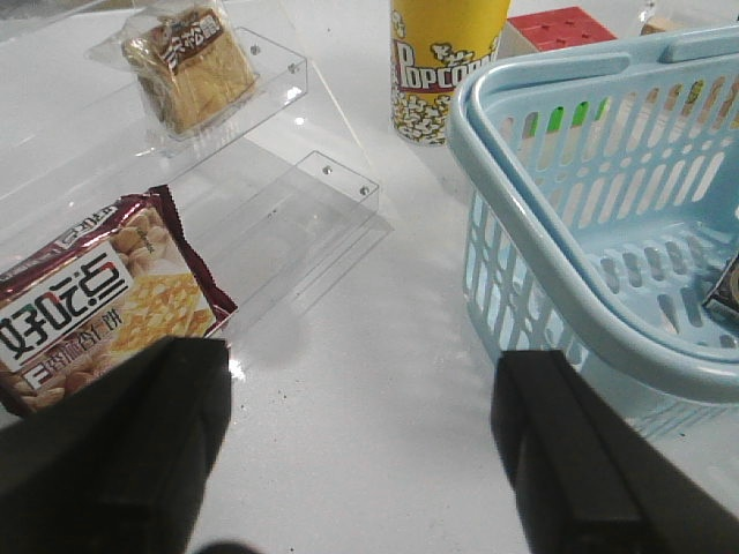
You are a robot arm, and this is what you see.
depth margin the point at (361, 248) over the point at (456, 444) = 114 mm
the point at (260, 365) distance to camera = 421 mm
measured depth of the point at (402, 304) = 460 mm
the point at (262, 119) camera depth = 454 mm
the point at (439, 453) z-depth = 382 mm
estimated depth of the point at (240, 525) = 349 mm
